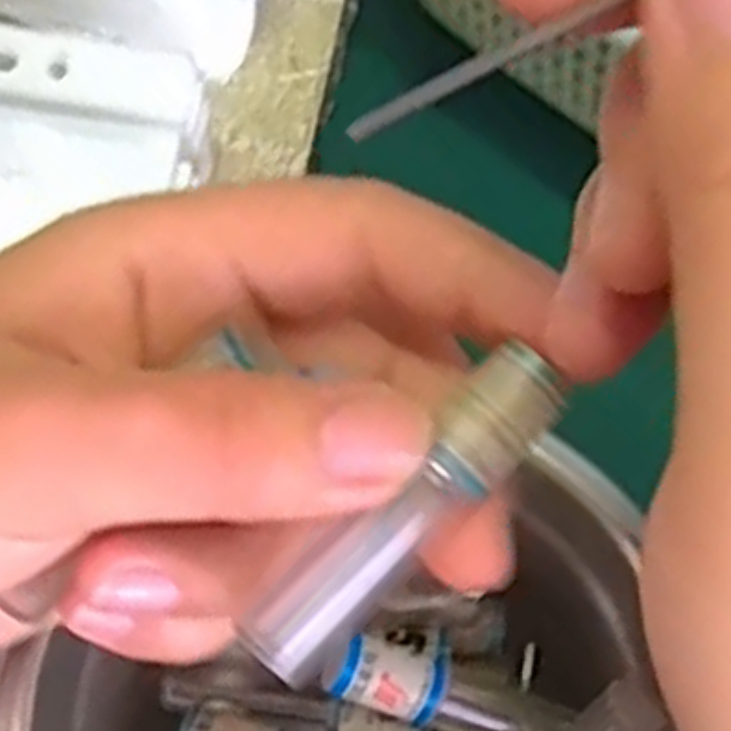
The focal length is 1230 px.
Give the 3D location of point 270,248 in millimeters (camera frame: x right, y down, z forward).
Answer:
(-14, -17, 184)

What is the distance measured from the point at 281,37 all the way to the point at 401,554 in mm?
208

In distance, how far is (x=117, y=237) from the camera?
0.599 feet

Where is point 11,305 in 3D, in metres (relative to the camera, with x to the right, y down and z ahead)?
(-0.049, -0.008, 0.177)

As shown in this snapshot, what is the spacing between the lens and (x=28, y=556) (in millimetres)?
169

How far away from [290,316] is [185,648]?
0.056 metres

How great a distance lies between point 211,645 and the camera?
0.198 metres

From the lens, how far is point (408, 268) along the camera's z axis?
7.15 inches

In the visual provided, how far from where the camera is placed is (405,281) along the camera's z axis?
7.17 inches

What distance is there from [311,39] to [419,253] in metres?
0.179

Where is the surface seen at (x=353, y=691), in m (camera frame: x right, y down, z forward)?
(-0.002, 0.063, 0.233)

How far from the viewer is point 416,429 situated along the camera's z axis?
0.168 m

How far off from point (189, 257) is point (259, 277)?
11 millimetres

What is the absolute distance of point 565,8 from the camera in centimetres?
13.0

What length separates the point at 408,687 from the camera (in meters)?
0.235

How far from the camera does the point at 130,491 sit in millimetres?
160

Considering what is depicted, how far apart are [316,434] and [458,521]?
25mm
